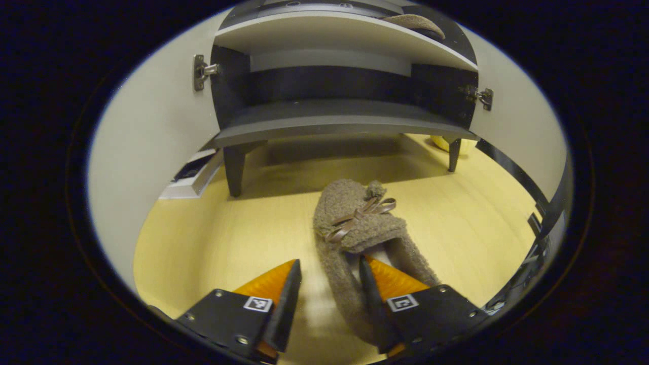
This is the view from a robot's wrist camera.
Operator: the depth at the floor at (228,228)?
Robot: 7.7 in
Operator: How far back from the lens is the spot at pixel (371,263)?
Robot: 5.0 in
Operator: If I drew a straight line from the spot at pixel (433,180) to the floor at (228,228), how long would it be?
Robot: 15.3 in
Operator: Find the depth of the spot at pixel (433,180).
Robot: 11.4 in
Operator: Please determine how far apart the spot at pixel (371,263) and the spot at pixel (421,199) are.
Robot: 7.1 in
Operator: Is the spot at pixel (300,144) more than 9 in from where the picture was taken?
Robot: yes
